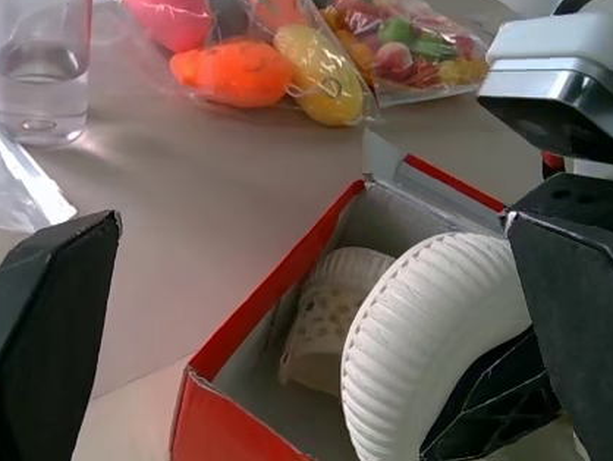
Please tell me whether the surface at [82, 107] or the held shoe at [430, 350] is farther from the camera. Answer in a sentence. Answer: Between the surface at [82, 107] and the held shoe at [430, 350], the object deeper in the scene is the surface at [82, 107].
